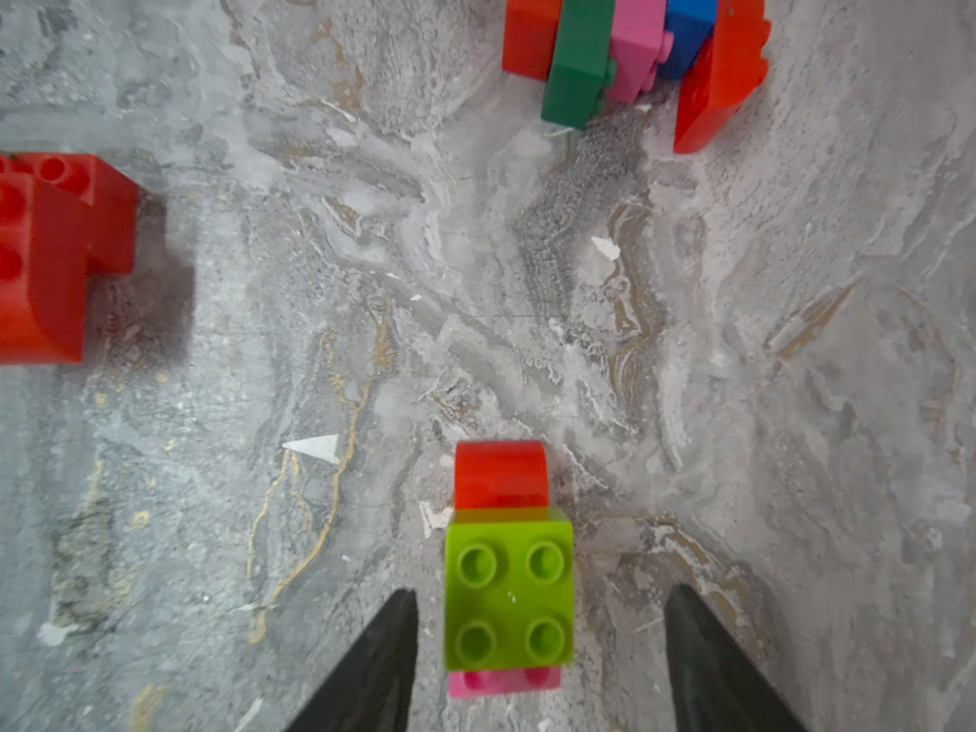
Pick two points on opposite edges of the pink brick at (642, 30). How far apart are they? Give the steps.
Real span ≈ 2.0 cm
Opposite edges: (612, 28), (666, 32)
Span in pixels = sqrt((666 - 612)^2 + (32 - 28)^2) = 54 px
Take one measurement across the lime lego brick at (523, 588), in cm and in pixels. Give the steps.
Real span ≈ 3.0 cm
Opposite edges: (446, 588), (573, 588)
Span in pixels = 573 - 446 = 127 px
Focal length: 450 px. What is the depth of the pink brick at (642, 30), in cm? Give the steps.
Depth = focal length * real span / span in pixels = 450 * 2.0 / 54 = 16.7 cm
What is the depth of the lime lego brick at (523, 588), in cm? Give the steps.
Depth = focal length * real span / span in pixels = 450 * 3.0 / 127 = 10.6 cm
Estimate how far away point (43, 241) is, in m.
0.126
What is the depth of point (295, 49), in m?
0.176
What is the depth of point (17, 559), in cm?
14.5
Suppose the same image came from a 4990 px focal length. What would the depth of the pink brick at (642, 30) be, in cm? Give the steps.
Depth = focal length * real span / span in pixels = 4990 * 2.0 / 54 = 184.8 cm
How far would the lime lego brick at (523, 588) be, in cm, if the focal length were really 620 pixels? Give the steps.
Depth = focal length * real span / span in pixels = 620 * 3.0 / 127 = 14.6 cm
